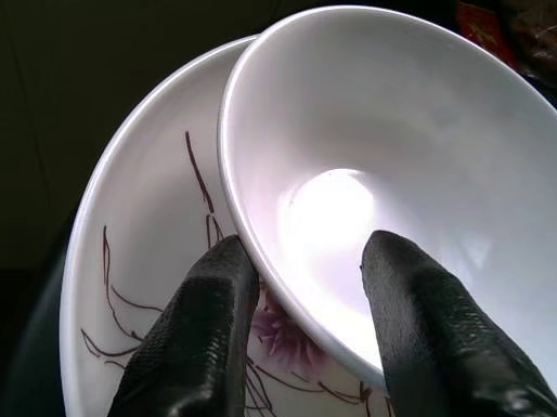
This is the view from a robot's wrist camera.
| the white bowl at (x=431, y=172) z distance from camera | 7 inches |
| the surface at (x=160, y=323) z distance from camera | 3 inches |
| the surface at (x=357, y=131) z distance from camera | 6 inches |
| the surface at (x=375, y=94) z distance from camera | 6 inches |
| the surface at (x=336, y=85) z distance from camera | 6 inches |
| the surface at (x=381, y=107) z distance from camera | 6 inches |
